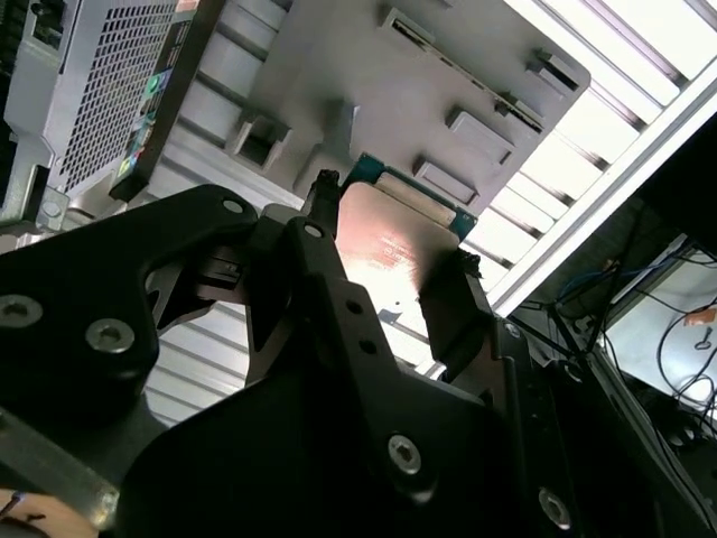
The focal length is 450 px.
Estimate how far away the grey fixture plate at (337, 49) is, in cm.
35.2
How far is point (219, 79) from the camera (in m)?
0.344
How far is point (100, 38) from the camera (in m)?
0.199
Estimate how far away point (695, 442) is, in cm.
173.9
